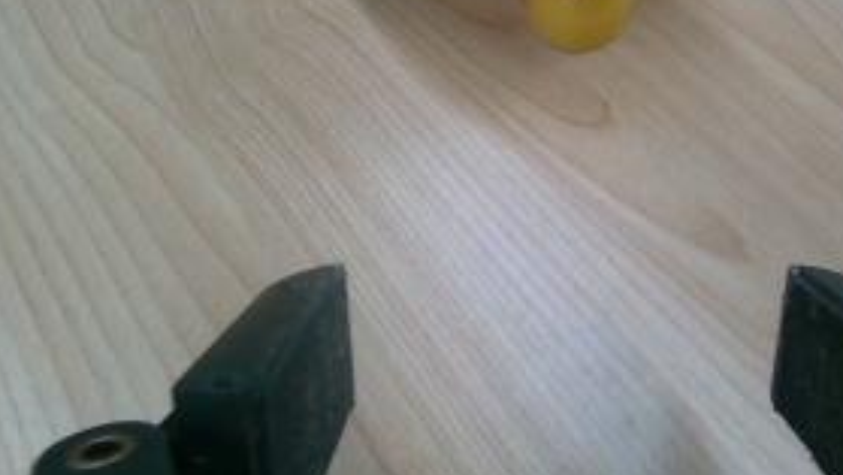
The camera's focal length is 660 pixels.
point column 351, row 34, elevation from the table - 0.000 metres
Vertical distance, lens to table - 0.144 metres
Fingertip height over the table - 0.038 metres
